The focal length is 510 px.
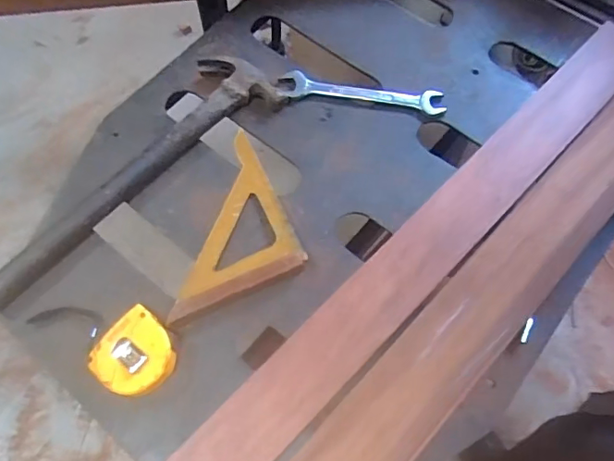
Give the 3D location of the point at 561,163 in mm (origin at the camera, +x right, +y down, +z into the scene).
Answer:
(248, -65, 501)

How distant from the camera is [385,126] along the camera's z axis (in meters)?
0.576

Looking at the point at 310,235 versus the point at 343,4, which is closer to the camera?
the point at 310,235

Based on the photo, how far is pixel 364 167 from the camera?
558 mm

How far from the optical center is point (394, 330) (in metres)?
0.443

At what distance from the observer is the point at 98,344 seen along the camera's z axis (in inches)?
17.93

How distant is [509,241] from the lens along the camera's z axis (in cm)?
47.0

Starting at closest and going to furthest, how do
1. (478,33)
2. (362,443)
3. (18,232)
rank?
(362,443) < (478,33) < (18,232)

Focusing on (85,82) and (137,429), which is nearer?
(137,429)

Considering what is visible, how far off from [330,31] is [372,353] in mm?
392

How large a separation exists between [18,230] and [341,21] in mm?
1187

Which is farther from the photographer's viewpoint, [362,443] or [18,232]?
[18,232]

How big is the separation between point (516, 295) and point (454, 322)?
0.059 meters

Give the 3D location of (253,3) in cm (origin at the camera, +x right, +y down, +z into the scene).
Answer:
(-6.8, -28.8, 65.4)

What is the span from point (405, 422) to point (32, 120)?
1.575 meters

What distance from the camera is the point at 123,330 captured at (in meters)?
0.460

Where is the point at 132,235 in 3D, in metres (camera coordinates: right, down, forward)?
(-0.177, 0.005, 0.522)

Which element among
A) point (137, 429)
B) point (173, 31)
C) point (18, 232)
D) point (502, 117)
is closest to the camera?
point (137, 429)

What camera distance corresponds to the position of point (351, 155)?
1.846 ft

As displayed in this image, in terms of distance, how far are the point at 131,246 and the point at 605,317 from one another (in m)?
1.215

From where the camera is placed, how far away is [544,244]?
461 mm

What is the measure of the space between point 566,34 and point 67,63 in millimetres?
1459

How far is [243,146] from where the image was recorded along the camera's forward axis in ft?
1.849
